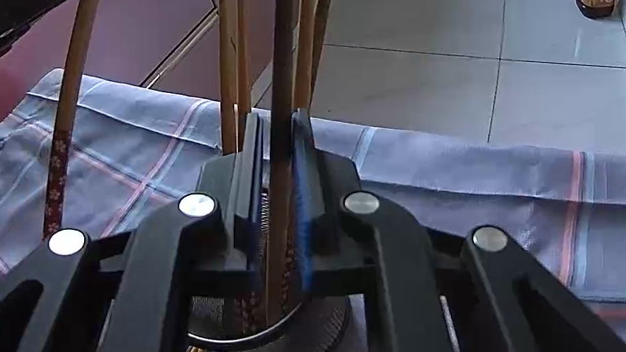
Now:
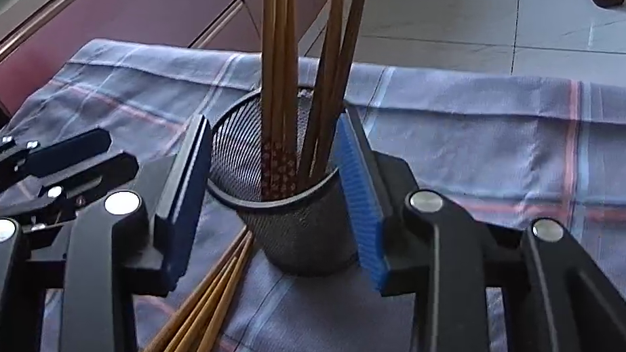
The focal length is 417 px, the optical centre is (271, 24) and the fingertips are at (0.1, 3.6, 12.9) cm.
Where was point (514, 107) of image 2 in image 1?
[509, 186]
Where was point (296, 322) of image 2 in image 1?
out of view
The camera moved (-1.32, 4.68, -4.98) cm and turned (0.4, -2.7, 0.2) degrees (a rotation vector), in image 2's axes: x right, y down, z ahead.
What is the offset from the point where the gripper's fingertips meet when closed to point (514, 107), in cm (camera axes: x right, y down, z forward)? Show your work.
Same point in image 1: (509, 186)
Lens distortion: too large to triangulate
Depth by eye ≈ 27.4 cm
Right of the camera ≈ 18.5 cm
Down from the camera ≈ 6.3 cm
From the fingertips = (right, down, depth) - fingertips = (18.5, 6.3, 27.4) - (0.1, 3.6, 12.9) = (18.4, 2.7, 14.5) cm
Between the fingers? no
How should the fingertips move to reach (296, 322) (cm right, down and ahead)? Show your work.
Same point in image 1: out of view, so can't triangulate
Depth by eye ≈ 20.9 cm
Right of the camera ≈ 1.5 cm
Down from the camera ≈ 18.4 cm
From the fingertips = (right, down, depth) - fingertips = (1.5, 18.4, 20.9) - (0.1, 3.6, 12.9) = (1.4, 14.8, 8.0) cm
Between the fingers? no
